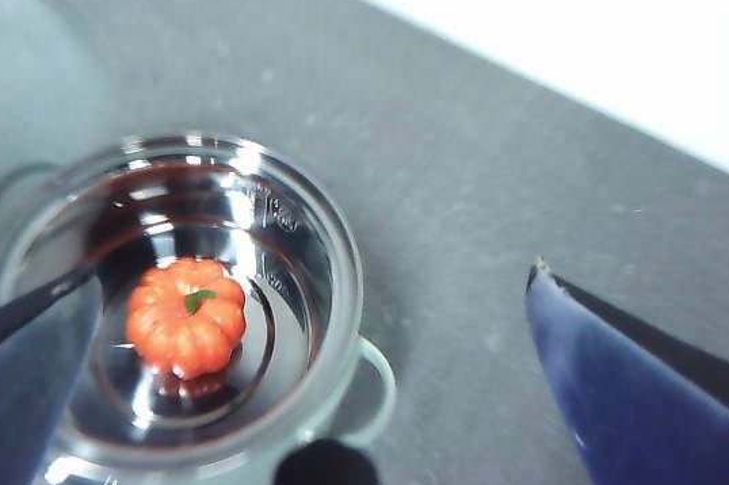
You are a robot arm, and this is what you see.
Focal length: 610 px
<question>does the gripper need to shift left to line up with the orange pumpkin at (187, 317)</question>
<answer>yep</answer>
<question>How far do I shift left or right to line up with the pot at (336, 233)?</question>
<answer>right by 15 millimeters</answer>
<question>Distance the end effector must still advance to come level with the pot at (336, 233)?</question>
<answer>257 millimeters</answer>
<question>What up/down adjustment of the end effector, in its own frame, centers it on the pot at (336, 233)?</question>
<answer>down by 124 millimeters</answer>
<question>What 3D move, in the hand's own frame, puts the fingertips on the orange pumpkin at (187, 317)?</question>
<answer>left by 82 millimeters, down by 165 millimeters, forward by 218 millimeters</answer>
